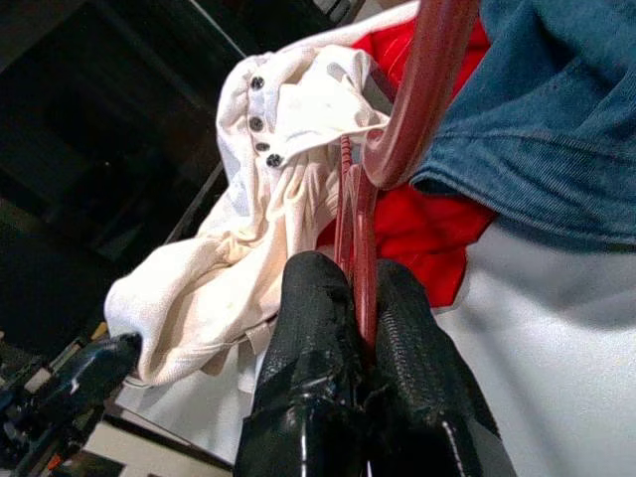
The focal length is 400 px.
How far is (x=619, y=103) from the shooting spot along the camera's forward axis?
155mm

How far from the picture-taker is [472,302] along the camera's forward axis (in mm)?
216

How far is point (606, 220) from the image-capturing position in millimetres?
159

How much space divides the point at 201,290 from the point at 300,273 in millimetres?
211

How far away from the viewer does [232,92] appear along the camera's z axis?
32.0 centimetres

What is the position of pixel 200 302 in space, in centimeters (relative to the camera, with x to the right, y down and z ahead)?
(-8.1, 4.6, 26.8)

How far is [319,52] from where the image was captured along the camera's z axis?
30.9cm

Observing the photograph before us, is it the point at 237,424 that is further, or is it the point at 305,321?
the point at 237,424

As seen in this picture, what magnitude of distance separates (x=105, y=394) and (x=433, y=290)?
212 millimetres

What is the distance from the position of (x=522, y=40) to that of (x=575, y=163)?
0.118 m

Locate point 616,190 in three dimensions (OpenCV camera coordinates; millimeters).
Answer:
(119, -17, 160)

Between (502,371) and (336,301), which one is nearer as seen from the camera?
(336,301)

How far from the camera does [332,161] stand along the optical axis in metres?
0.282

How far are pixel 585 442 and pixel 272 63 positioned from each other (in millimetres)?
305

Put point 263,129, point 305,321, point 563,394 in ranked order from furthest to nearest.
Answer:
point 263,129 → point 563,394 → point 305,321

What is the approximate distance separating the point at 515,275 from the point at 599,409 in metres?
0.075

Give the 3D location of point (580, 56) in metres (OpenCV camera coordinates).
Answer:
(0.118, -0.080, 0.179)

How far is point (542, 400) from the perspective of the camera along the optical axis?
161 mm

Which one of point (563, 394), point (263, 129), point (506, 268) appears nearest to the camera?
point (563, 394)

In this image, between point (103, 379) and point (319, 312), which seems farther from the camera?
point (103, 379)

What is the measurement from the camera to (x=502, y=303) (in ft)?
0.664

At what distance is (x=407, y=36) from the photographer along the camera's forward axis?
295mm

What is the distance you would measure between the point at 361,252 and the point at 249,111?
0.875 ft
